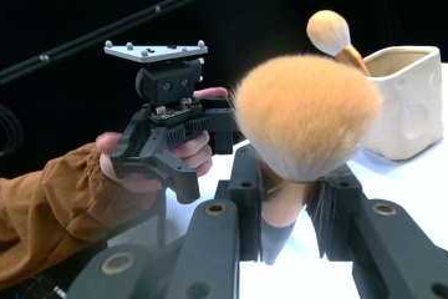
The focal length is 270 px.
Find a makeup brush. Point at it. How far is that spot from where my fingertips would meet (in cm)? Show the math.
Where the fingertips would meet: pixel (280, 164), depth ≈ 11.2 cm
Makeup brush: pixel (326, 29), depth ≈ 29.7 cm
Forward = object depth − fingertip depth = 29.7 − 11.2 = 18.5 cm
Right of the fingertips ≈ 6.5 cm
Down from the fingertips ≈ -13.9 cm
Distance = √(forward² + right² + down²) = √(18.5² + 6.5² + (-13.9)²) = 24.0 cm
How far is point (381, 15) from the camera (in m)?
0.99
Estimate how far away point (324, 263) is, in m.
0.24
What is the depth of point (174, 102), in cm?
25.2
